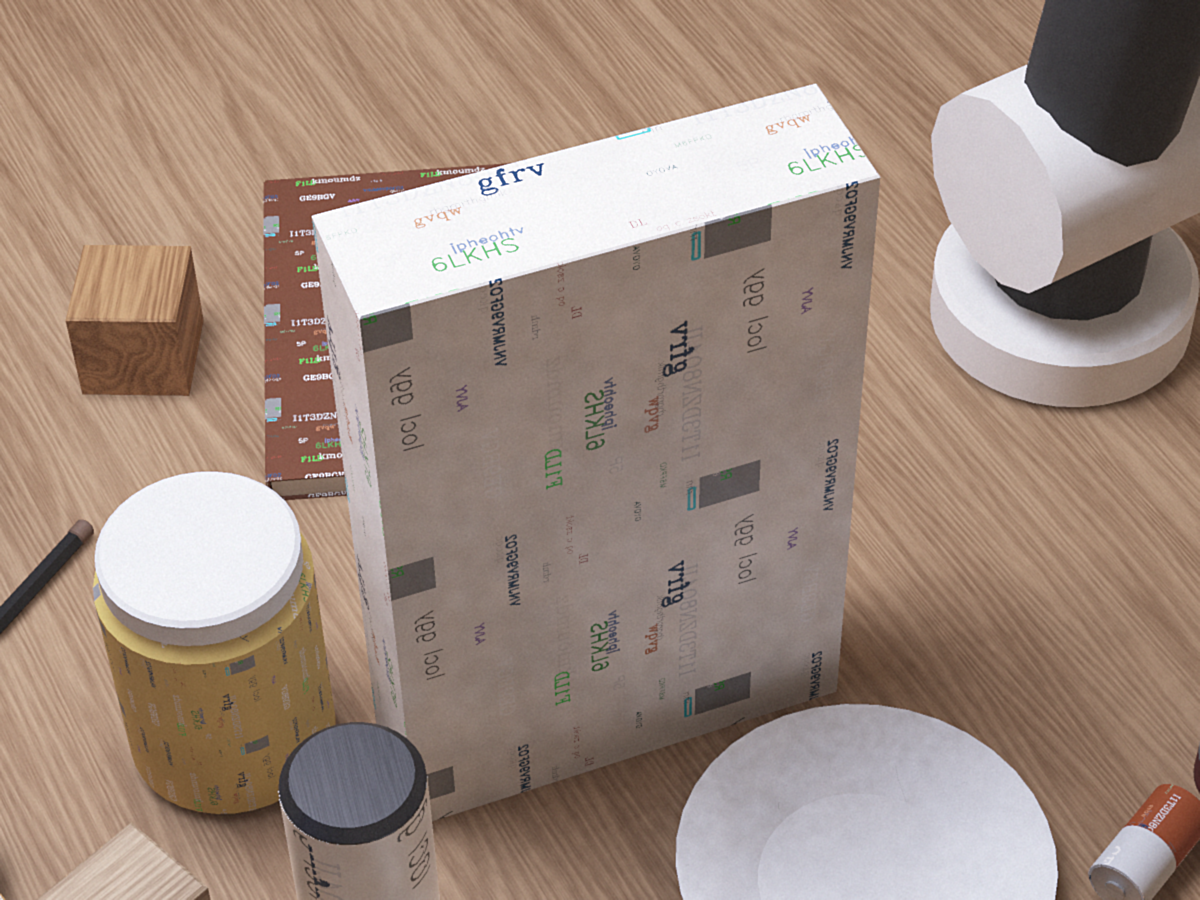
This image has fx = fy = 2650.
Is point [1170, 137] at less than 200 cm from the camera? Yes
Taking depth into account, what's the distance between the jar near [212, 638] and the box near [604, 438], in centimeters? 17.5 cm
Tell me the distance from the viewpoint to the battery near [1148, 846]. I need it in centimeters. 104.7 cm
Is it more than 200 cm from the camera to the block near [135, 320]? No
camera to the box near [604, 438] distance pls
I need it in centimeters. 96.1 cm
